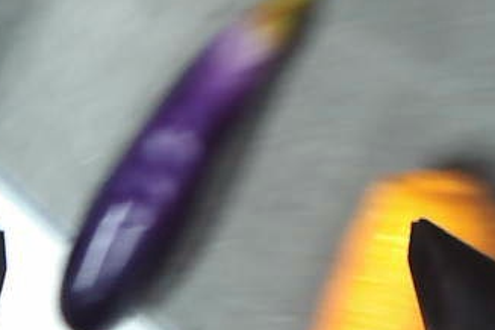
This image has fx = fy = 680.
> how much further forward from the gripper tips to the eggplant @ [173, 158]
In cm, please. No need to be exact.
Approximately 17 cm
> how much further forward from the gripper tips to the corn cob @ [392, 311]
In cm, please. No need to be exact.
Approximately 9 cm
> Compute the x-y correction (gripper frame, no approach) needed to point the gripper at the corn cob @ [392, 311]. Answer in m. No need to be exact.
Right by 0.06 m / down by 0.09 m
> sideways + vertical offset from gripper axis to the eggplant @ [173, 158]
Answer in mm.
Left by 16 mm / down by 72 mm
